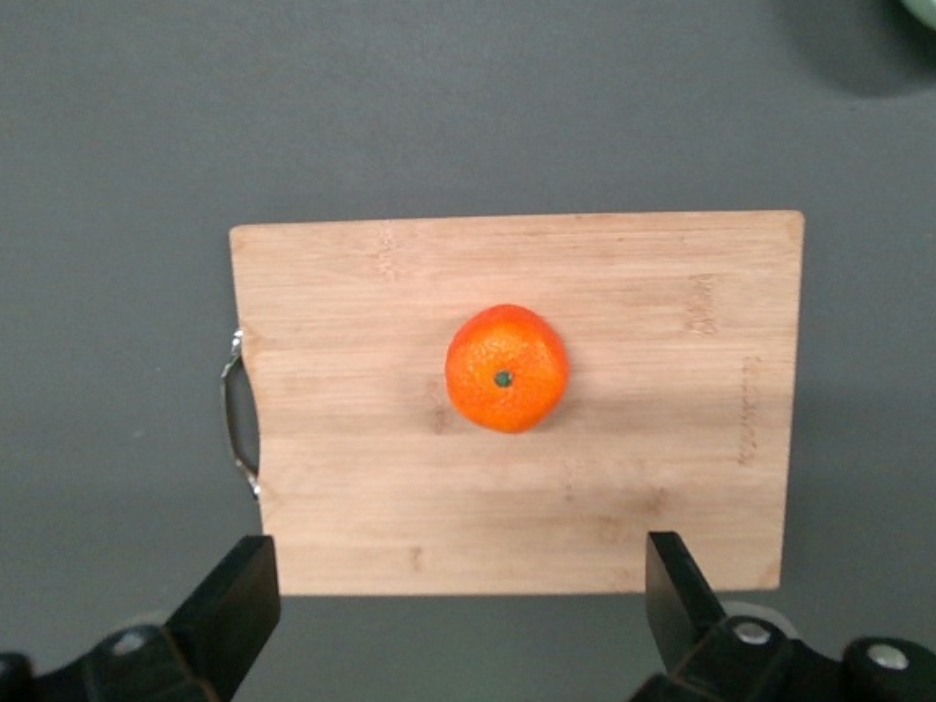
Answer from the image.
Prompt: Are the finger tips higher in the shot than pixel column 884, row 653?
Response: yes

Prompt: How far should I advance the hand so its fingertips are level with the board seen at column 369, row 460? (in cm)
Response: 22.4 centimetres

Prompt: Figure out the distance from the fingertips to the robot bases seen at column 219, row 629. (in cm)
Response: 6.3 centimetres

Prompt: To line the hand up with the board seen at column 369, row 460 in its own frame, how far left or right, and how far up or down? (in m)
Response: left by 0.073 metres, then down by 0.034 metres

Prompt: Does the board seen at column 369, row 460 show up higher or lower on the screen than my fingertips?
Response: higher

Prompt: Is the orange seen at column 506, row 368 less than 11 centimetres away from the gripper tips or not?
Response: no

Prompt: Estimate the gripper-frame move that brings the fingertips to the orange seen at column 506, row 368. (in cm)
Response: right by 1.1 centimetres, then up by 3.1 centimetres, then forward by 16.3 centimetres

